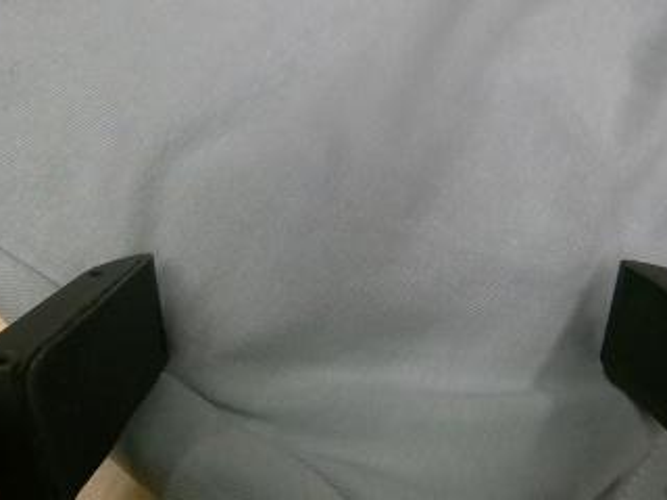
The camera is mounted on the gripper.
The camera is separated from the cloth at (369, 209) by 11.1 centimeters.
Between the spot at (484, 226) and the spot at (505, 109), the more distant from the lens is the spot at (505, 109).
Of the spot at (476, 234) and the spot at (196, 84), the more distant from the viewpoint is the spot at (196, 84).
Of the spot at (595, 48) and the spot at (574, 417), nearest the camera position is the spot at (574, 417).
